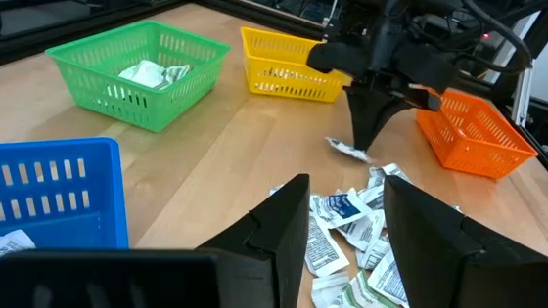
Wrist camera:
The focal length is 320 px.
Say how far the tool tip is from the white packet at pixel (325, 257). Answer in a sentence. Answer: The white packet at pixel (325, 257) sits 150 mm from the gripper's fingertips.
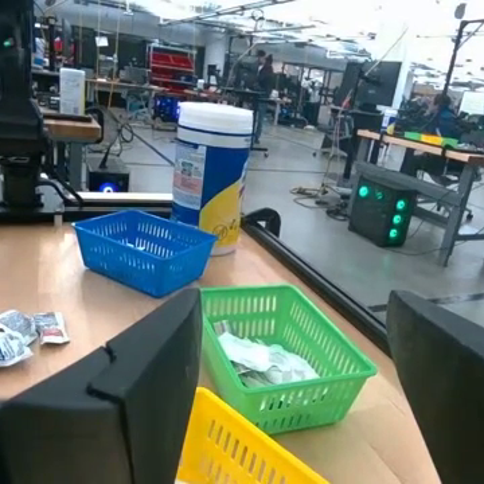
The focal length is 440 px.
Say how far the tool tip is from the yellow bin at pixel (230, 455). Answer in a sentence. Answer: The yellow bin at pixel (230, 455) sits 195 mm from the gripper's fingertips.
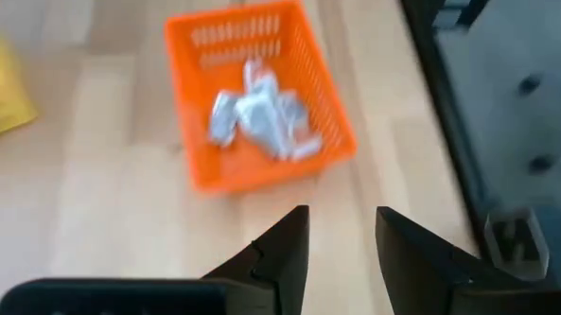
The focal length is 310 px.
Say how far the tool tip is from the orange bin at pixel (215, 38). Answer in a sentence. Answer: The orange bin at pixel (215, 38) sits 222 mm from the gripper's fingertips.
